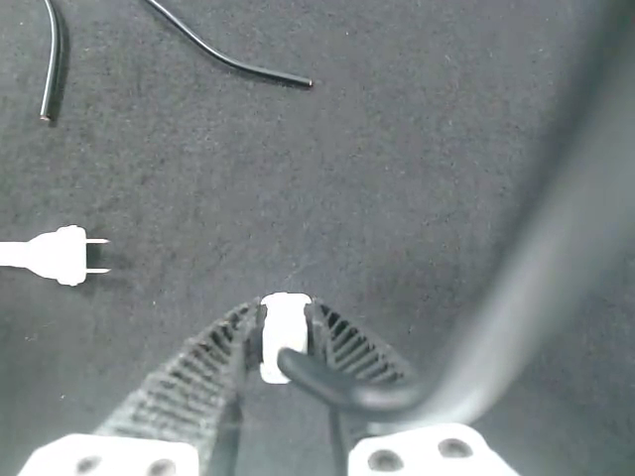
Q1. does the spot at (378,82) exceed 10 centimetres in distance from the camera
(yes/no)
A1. Yes.

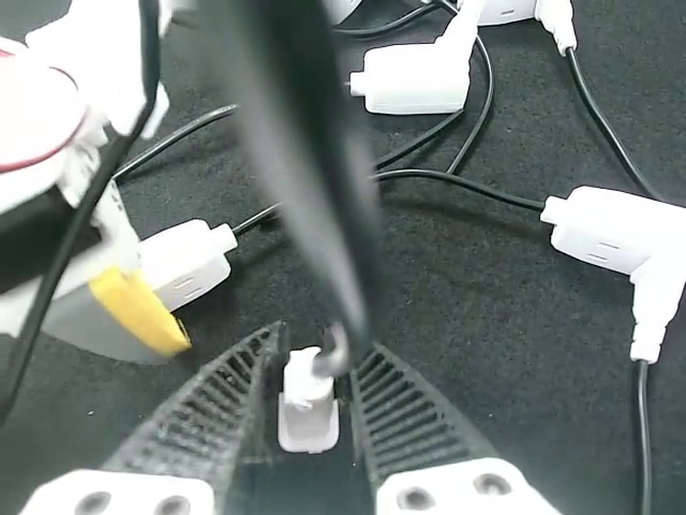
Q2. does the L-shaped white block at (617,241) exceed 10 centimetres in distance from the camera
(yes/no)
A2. Yes.

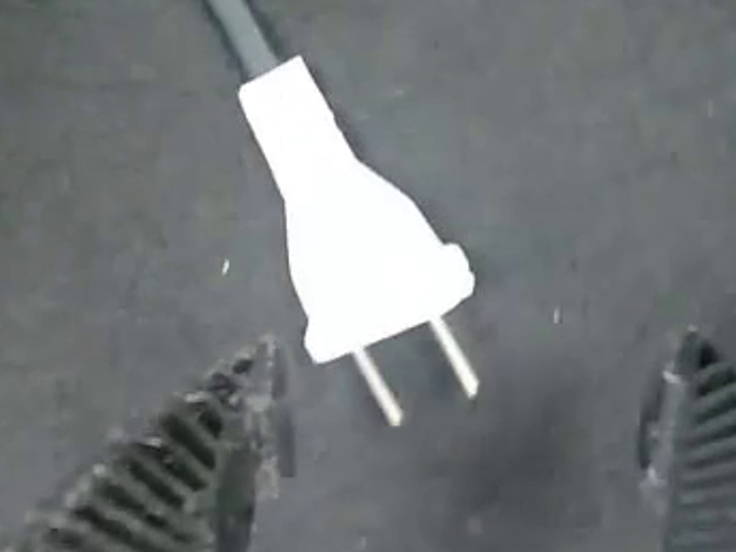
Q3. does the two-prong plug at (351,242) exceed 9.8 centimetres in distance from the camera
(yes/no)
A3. Yes.

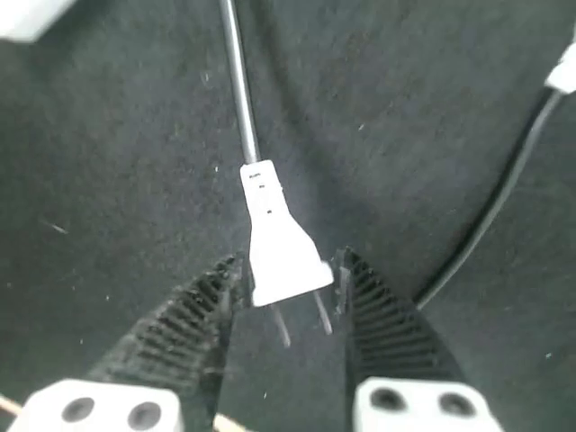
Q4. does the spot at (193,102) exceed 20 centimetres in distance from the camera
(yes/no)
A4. No.

